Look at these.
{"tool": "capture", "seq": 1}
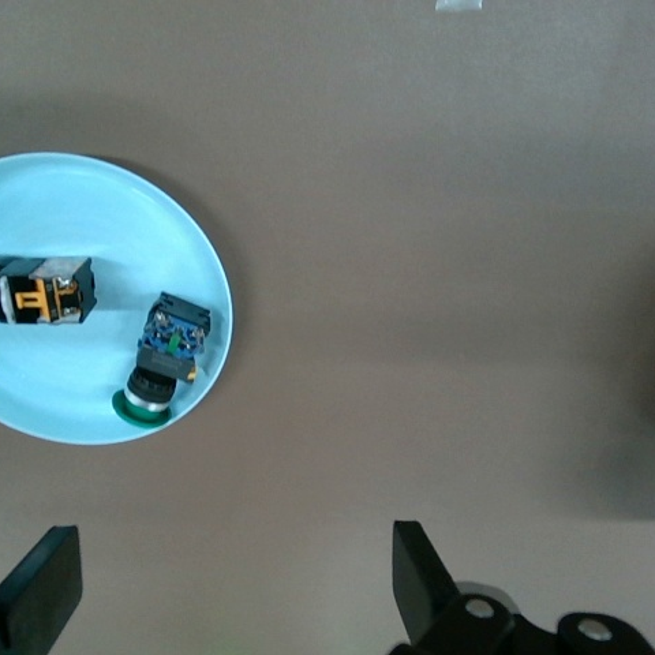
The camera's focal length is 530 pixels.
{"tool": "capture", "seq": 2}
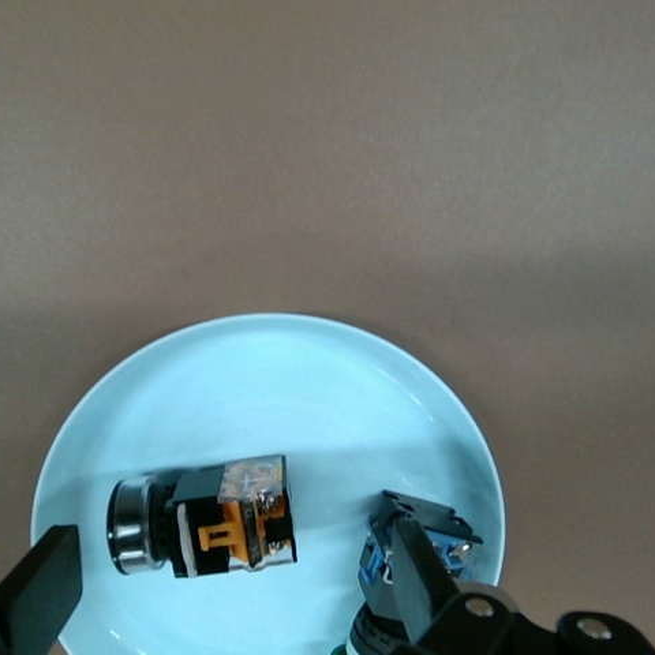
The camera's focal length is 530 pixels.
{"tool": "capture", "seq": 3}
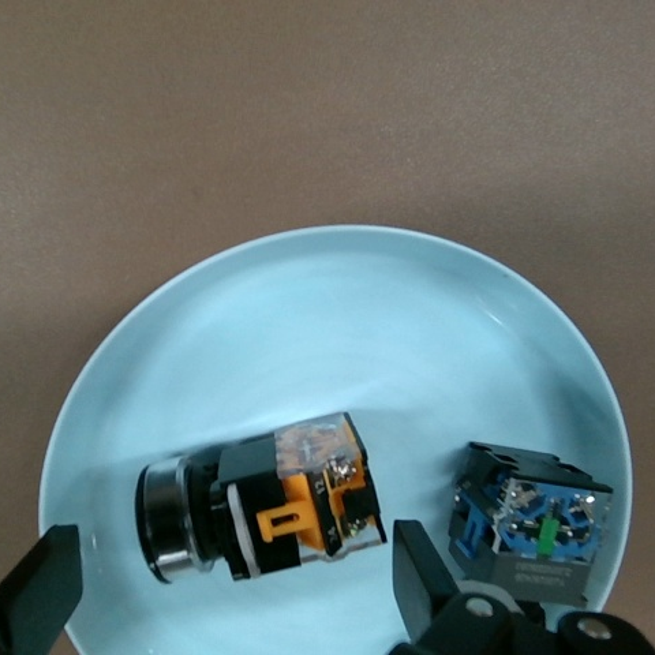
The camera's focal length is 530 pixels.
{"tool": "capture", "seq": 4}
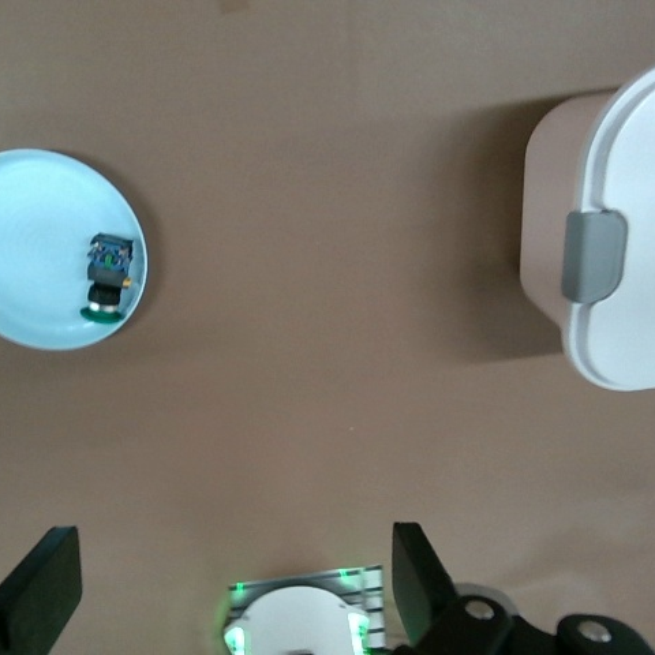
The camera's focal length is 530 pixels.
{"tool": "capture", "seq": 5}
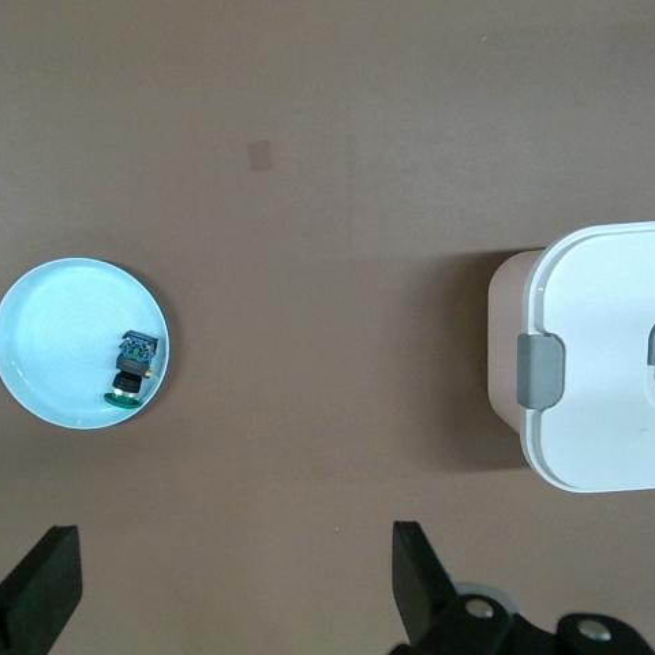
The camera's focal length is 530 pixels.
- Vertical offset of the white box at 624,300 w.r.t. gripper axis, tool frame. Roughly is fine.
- 7 centimeters up
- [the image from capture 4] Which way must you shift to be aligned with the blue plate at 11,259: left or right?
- Left
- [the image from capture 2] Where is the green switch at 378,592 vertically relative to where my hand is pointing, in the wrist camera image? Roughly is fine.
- 4 centimeters down
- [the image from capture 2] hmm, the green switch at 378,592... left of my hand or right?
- Right
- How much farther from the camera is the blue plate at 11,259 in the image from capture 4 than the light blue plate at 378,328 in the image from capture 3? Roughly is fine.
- 32 centimeters
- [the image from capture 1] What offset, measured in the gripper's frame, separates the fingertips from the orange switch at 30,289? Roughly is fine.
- 12 centimeters left, 7 centimeters up and 13 centimeters forward
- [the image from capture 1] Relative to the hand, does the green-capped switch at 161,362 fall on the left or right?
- Left
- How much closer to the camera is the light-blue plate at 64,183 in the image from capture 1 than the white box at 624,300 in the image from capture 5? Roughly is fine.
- 14 centimeters
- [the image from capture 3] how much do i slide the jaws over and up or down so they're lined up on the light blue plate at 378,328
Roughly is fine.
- 4 centimeters right and 6 centimeters up
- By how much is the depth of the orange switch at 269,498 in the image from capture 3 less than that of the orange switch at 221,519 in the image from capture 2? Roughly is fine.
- 4 centimeters
